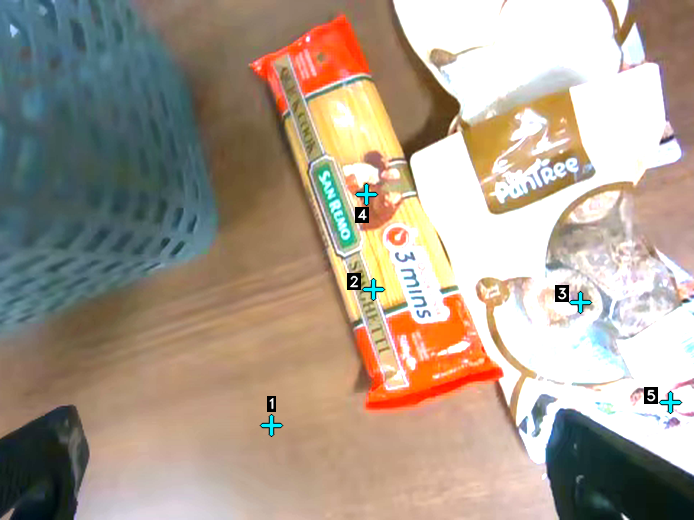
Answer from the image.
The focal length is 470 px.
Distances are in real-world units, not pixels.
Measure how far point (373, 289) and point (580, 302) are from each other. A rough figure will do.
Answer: 13cm
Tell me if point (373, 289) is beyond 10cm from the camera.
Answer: Yep
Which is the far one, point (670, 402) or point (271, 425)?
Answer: Point (271, 425)
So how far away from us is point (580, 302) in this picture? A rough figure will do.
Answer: 31cm
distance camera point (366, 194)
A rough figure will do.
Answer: 35cm
